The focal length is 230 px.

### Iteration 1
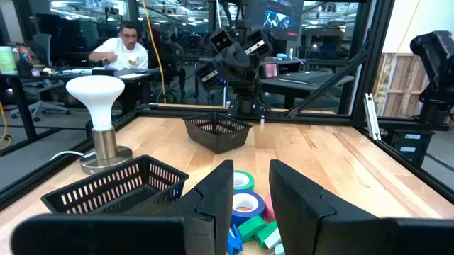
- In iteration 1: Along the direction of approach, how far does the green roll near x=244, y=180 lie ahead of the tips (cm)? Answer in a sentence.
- Depth-wise, along the approach, the green roll near x=244, y=180 lies in front of the fingers by 24.6 centimeters.

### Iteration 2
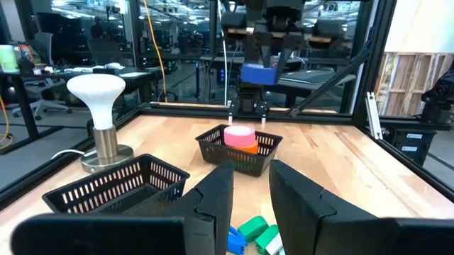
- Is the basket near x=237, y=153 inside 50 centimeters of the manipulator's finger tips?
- Yes

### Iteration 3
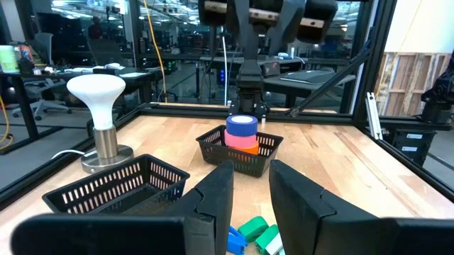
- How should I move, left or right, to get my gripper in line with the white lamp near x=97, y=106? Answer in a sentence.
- In this image, the white lamp near x=97, y=106 sits on the gripper's left.
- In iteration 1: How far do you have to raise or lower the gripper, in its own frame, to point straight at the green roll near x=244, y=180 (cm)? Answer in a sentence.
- The TCP, moving up or down in the tool frame to center on the green roll near x=244, y=180, needs to go 16.0 centimeters down.
